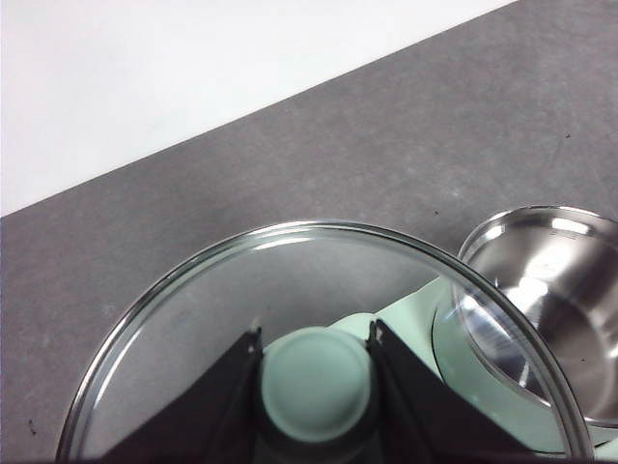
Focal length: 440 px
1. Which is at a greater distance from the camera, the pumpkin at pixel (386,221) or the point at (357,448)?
Not in view
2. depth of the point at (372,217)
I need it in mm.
512 millimeters
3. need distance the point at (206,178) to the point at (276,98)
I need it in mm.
170 millimeters
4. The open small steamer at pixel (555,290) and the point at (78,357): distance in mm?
443 millimeters
